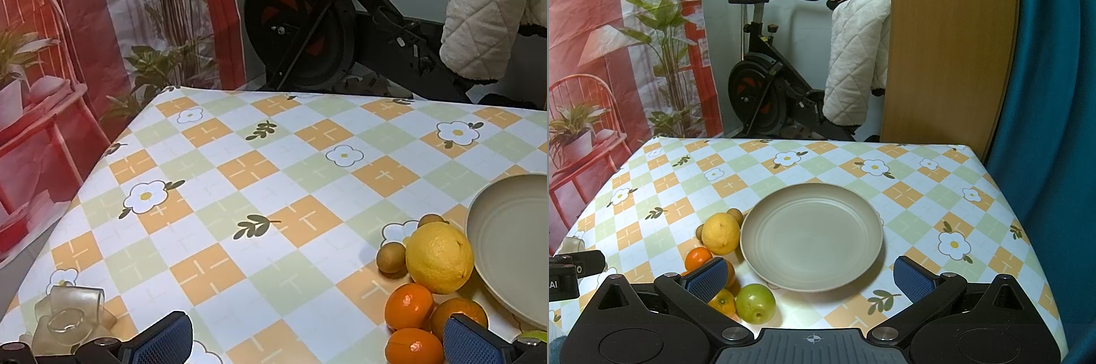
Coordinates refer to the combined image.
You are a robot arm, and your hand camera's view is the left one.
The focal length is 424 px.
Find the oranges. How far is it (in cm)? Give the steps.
Position in the image: (409, 305)
Endpoints: (384, 309), (435, 302)
Size in pixels = √((435 - 384)² + (309 - 302)²) = 51 px
True size ≈ 4.0 cm
Depth = focal length × true size / size in pixels = 424 × 4.0 / 51 = 33.3 cm
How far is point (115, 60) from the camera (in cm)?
87.7
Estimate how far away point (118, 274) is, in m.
0.39
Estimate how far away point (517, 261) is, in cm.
36.0
